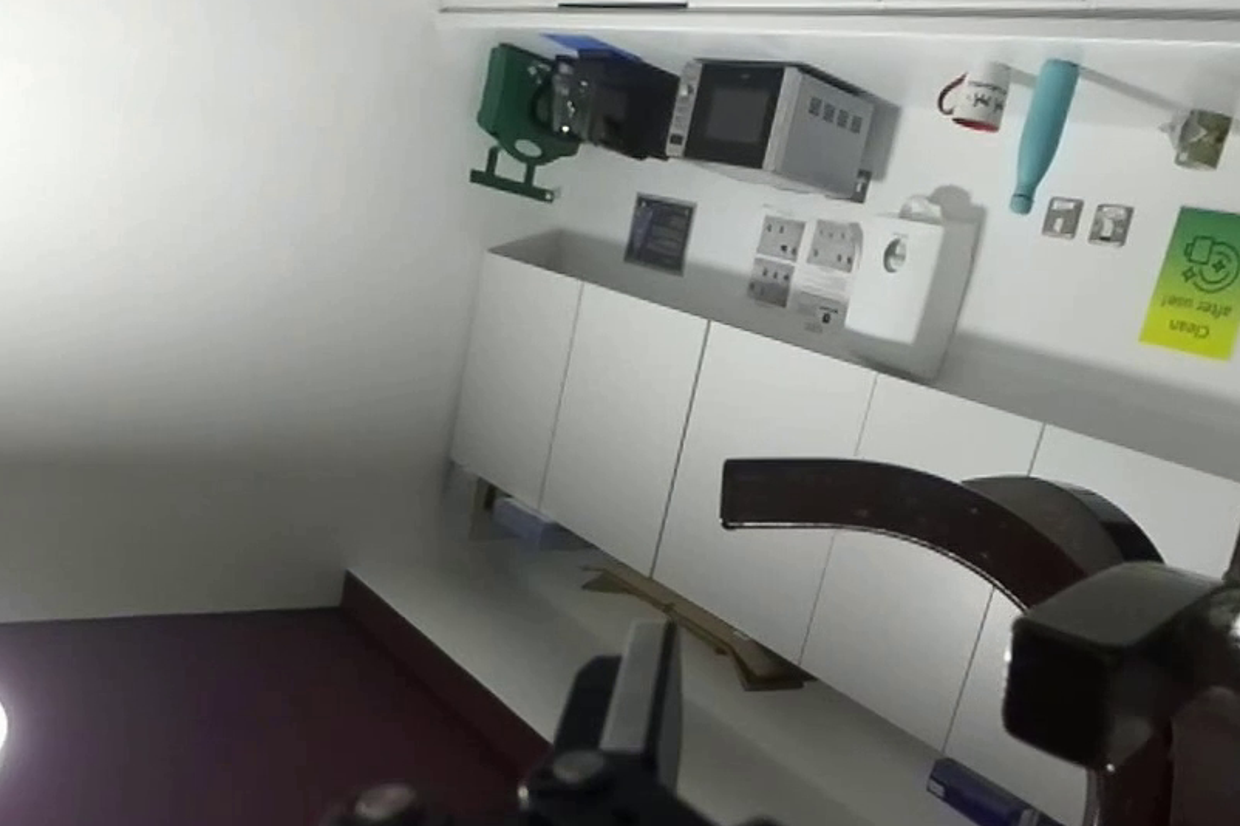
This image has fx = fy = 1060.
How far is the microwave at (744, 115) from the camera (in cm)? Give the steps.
Physical size ≈ 50.4 cm
Opposite edges: (676, 99), (866, 144)
Size in pixels = √((866 - 676)² + (144 - 99)²) = 195 px
Distance from the camera = focal length × physical size / size in pixels = 1060 × 50.4 / 195 = 274.0 cm
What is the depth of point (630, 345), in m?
3.012
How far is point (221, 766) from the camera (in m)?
2.549
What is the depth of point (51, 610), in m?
3.084
